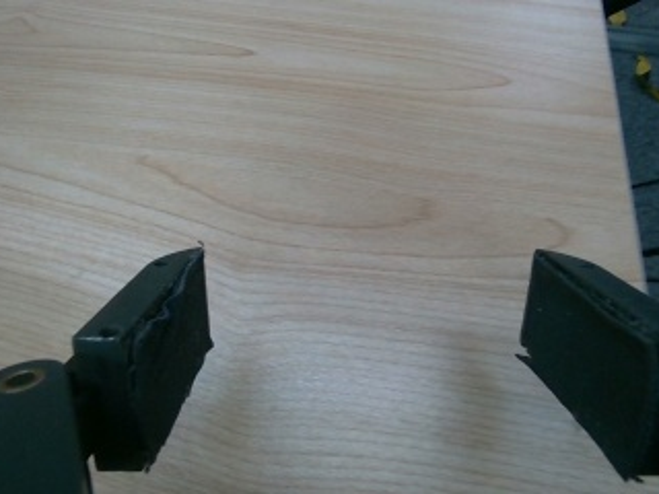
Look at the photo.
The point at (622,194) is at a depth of 14.4 centimetres.
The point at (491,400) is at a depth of 11.5 centimetres.
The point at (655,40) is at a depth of 106.7 centimetres.
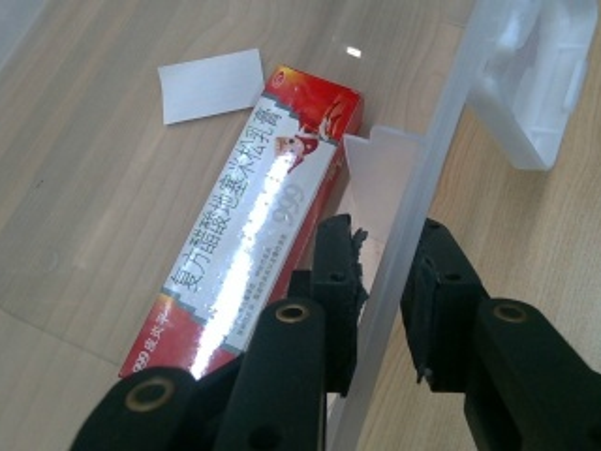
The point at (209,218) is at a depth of 16.9 centimetres.
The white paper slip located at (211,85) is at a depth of 21.2 centimetres.
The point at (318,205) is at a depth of 17.0 centimetres.
